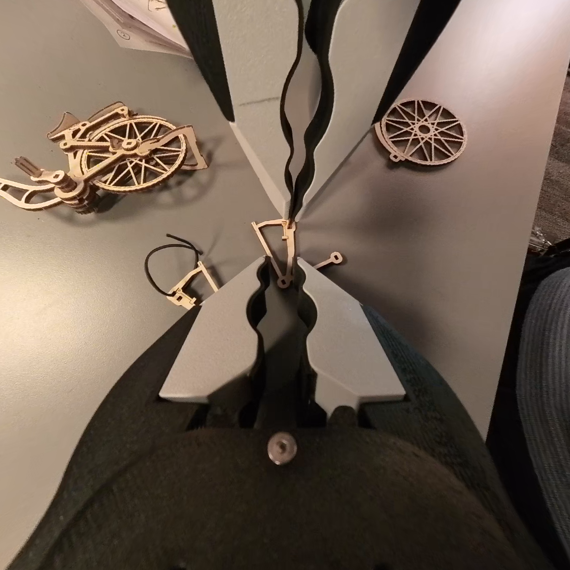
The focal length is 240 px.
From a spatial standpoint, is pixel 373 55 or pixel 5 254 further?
pixel 5 254

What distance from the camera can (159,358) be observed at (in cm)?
7.4

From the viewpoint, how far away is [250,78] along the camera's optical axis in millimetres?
82

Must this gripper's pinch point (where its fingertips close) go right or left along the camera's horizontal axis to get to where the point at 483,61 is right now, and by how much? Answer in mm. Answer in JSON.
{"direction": "right", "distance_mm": 176}

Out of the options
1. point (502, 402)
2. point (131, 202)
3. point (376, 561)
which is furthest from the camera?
point (502, 402)

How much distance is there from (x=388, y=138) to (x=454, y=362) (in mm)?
162

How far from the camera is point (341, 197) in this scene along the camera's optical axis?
0.169m

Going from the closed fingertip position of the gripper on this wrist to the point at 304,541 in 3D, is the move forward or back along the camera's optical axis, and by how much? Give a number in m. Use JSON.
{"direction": "back", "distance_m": 0.113}

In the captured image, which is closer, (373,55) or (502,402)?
(373,55)

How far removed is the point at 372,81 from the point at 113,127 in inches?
6.85

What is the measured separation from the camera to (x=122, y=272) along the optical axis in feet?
0.490

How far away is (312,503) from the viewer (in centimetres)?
4.3

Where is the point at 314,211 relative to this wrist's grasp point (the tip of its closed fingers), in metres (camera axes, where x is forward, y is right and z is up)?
(0.013, 0.020, 0.035)

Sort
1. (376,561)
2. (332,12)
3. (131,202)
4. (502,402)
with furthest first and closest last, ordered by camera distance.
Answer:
(502,402), (131,202), (332,12), (376,561)

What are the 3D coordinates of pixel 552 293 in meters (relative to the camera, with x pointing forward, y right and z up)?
(0.212, 0.238, -0.007)

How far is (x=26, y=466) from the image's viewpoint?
0.119m

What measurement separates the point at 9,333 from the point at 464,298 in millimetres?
272

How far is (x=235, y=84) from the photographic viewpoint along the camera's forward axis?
0.083 metres

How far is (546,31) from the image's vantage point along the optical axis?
227mm

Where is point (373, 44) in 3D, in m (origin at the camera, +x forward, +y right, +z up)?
(0.078, 0.029, 0.078)

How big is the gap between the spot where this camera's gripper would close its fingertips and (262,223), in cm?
3.1

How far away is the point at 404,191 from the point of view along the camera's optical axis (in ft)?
0.565

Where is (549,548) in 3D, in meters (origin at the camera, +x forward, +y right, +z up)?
(0.161, 0.178, -0.178)

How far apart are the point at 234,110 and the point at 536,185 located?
223 mm

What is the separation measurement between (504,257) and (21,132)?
353 mm

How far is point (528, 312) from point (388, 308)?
17.1 cm

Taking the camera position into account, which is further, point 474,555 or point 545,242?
point 545,242
